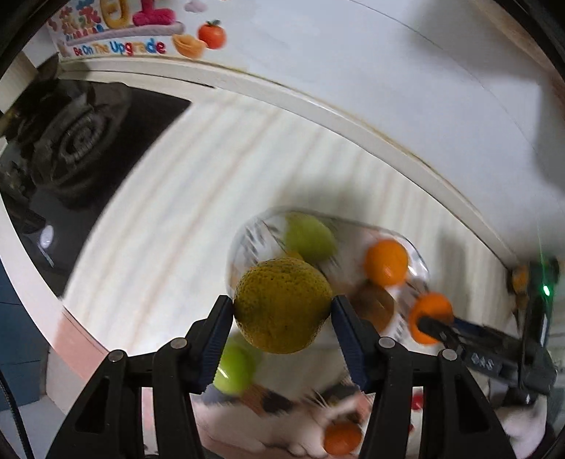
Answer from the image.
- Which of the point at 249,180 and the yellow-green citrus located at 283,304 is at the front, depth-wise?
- The yellow-green citrus located at 283,304 is closer.
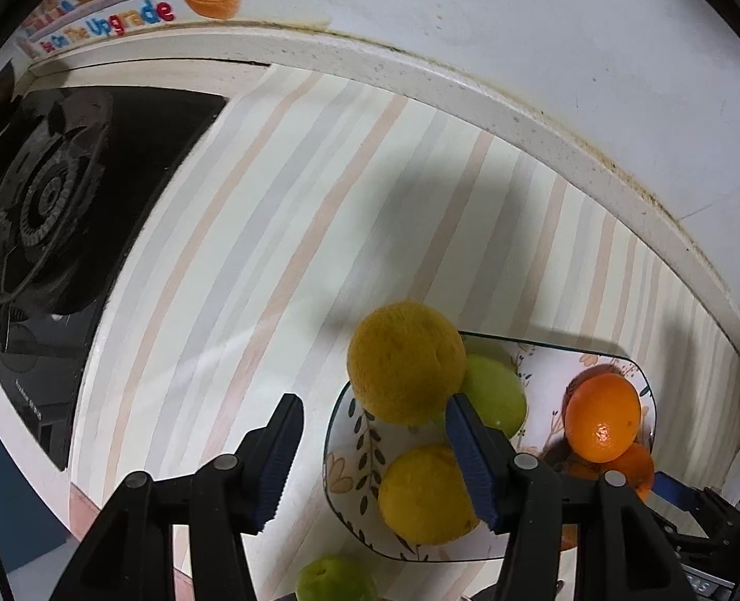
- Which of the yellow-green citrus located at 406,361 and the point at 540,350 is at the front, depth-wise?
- The yellow-green citrus located at 406,361 is closer.
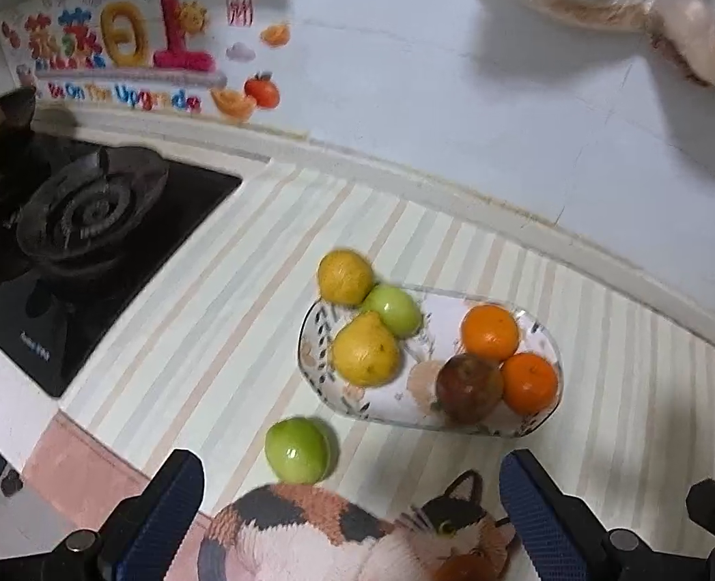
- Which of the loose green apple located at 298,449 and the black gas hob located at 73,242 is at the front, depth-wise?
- The loose green apple is closer.
